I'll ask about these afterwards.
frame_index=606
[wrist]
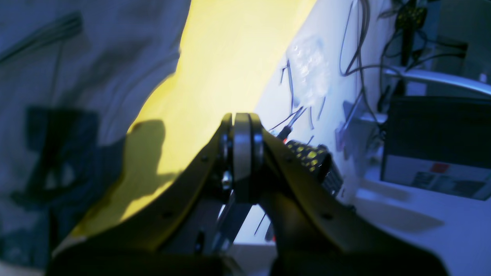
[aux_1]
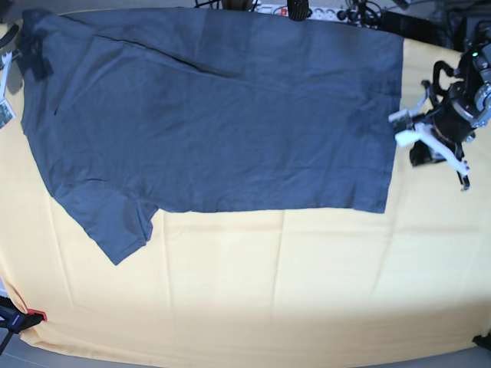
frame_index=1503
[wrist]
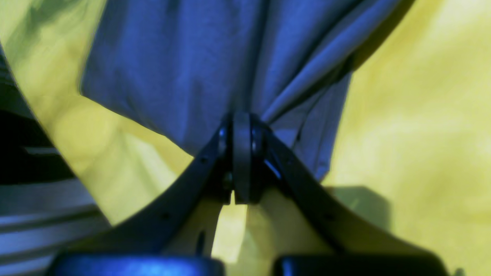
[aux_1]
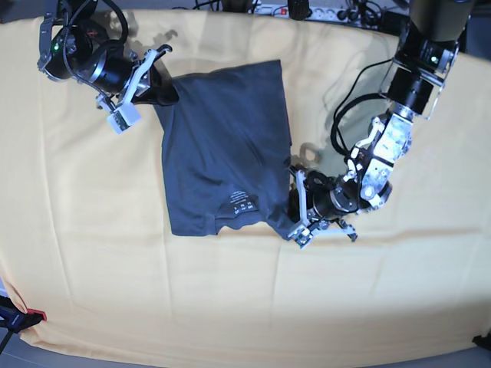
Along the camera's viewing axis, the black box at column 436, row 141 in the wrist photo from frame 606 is 67.6 centimeters out.
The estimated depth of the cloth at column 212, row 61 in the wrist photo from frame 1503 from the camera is 15.7 centimeters.
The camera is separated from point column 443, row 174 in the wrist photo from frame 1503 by 12.1 centimeters.
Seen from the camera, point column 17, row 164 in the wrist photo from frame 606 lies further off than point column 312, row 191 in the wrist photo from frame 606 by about 10.3 centimeters.
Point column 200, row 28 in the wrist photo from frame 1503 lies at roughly 16.1 centimeters from the camera.
